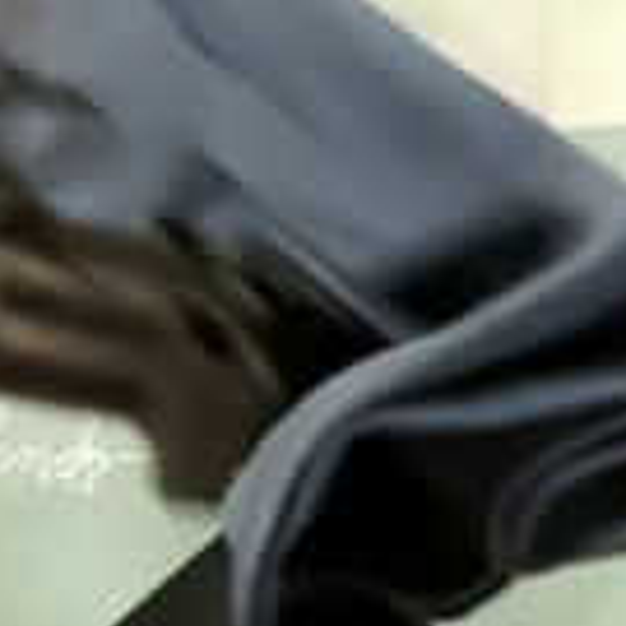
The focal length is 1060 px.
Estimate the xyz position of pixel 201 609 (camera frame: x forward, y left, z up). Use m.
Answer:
(0.152, 0.016, -0.043)

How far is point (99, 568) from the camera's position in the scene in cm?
49.8

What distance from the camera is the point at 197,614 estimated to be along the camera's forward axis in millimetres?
150

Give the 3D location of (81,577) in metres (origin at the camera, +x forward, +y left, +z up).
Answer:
(0.502, 0.112, -0.127)

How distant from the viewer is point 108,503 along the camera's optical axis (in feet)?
1.644

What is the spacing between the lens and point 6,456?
0.538 meters

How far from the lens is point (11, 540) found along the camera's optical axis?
1.738ft

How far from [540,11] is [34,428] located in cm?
30.8

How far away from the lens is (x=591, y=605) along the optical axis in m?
0.388

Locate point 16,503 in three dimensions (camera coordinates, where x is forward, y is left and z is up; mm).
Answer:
(531, 151, -97)

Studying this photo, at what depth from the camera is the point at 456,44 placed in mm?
430

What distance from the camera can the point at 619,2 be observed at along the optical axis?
1.314 ft

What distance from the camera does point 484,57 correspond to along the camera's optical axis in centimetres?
42.4
